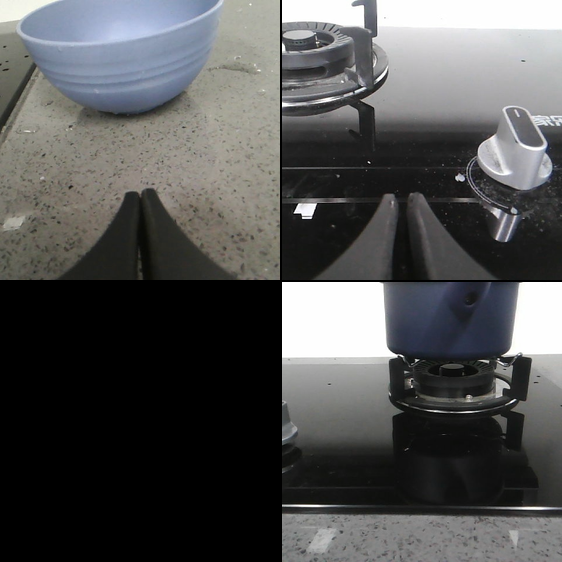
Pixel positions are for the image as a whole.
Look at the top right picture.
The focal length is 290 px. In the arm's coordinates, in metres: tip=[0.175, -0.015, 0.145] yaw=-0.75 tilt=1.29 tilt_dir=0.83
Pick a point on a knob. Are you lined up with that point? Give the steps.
Knob: pixel (516, 150)
Spot straight below the gripper: (401, 264)
Gap right in the image ≈ 0.060 m
Gap up in the image ≈ 0.045 m
Image right, in the arm's axes = (cos(yaw), sin(yaw)) = (cos(-0.75), sin(-0.75)) = (0.732, -0.682)
Image up, in the arm's axes = (-sin(yaw), cos(yaw)) = (0.682, 0.732)
Move = gap right × image right + gap up × image up = 0.060 × (0.732, -0.682) + 0.045 × (0.682, 0.732) = (0.075, -0.008) m
Goal = tip + move = (0.175, -0.015) + (0.075, -0.008) = (0.250, -0.023) m
Distance to move = √(0.075² + (-0.008)²) = 0.075 m
Lined up (within 0.02 m)? 0.075 ≥ 0.02, so no
